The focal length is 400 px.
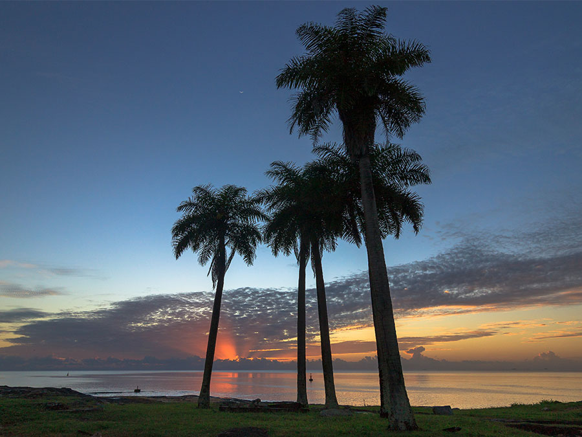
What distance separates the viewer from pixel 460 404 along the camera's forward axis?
64927mm

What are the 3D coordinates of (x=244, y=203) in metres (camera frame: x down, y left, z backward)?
(-1.40, 4.40, -36.86)

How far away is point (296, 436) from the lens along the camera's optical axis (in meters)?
16.1

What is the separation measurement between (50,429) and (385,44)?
25096 millimetres

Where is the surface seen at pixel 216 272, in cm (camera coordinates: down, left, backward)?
(490, 677, -3558)

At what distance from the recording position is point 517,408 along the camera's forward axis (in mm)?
35170

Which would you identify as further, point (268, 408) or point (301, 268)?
point (301, 268)

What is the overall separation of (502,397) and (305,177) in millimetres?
76992

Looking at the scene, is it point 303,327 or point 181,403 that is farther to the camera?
point 181,403

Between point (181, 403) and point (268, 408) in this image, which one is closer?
point (268, 408)

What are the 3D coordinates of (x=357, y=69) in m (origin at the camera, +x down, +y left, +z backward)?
(-7.94, -3.51, -21.39)

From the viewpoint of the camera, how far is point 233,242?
119 ft

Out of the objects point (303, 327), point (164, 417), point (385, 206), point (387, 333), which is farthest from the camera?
point (303, 327)

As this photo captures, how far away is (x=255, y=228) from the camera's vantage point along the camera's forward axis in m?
36.7

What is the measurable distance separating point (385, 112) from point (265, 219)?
17.5 m

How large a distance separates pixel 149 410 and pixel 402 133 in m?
25.2

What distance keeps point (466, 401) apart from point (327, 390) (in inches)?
2239

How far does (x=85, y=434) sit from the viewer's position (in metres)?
16.3

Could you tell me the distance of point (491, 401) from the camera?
230 feet

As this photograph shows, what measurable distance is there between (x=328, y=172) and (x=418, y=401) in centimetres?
5663

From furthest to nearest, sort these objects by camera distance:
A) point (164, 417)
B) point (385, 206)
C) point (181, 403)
point (181, 403)
point (385, 206)
point (164, 417)

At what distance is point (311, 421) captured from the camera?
21269 mm

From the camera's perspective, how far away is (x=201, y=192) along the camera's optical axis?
120 ft
